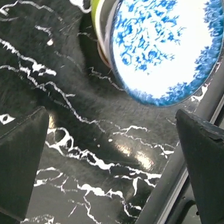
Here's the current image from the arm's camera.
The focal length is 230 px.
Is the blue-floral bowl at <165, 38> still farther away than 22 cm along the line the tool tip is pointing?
no
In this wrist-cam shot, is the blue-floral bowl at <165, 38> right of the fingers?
yes
